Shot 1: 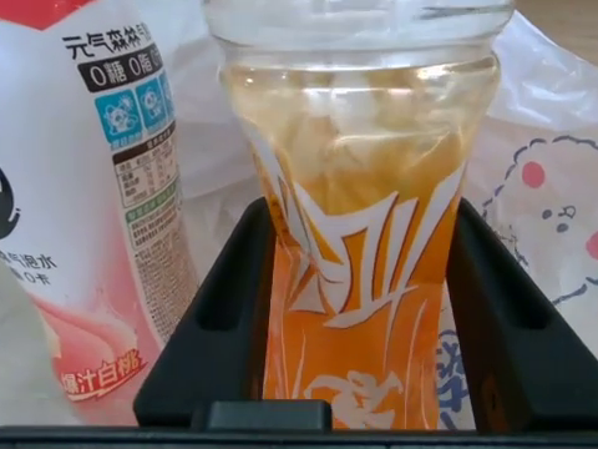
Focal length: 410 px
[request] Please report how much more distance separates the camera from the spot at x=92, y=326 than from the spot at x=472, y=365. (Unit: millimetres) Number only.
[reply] 46
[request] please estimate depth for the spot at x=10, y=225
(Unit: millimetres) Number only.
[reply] 114
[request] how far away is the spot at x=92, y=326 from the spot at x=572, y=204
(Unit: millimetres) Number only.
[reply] 177
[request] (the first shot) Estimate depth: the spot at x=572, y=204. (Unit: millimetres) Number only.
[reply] 148
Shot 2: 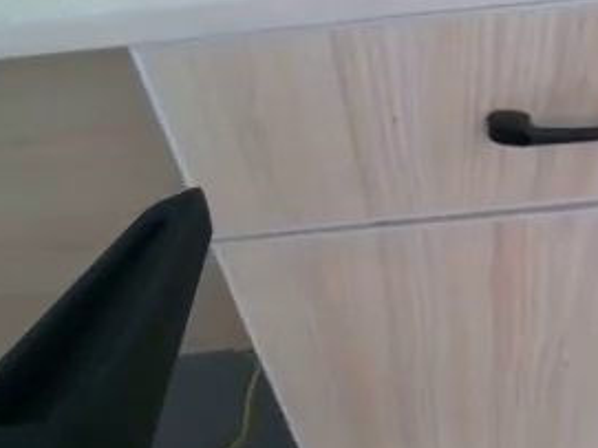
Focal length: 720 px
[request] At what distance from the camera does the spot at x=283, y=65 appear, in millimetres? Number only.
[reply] 345
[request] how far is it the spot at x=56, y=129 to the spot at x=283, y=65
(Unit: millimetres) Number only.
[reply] 724
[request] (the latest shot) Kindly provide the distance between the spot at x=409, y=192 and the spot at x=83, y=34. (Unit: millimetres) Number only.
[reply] 183
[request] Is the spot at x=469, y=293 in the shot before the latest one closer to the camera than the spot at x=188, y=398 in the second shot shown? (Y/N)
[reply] Y.
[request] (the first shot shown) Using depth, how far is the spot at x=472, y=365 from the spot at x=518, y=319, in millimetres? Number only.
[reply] 18
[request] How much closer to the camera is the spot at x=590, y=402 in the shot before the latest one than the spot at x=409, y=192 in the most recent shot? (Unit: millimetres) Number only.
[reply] 349
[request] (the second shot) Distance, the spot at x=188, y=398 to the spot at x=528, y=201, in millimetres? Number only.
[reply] 994
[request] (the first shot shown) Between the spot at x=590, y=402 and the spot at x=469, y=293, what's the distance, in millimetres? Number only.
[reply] 34
